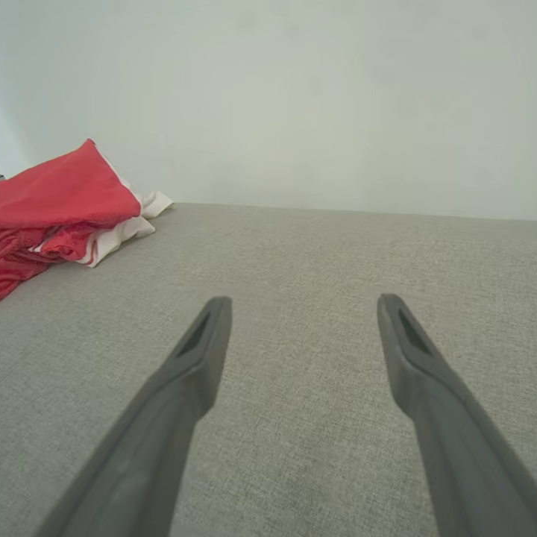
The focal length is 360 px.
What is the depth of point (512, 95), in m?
0.449
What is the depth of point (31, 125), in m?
0.890
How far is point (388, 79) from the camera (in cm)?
50.0
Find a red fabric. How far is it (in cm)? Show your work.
Position in the image: (66, 198)
Endpoints: (5, 180), (48, 265)
Apparent size = √((48 − 5)² + (265 − 180)²) = 95 px
True size ≈ 10.9 cm
Distance = focal length × true size / apparent size = 360 × 10.9 / 95 = 41.3 cm
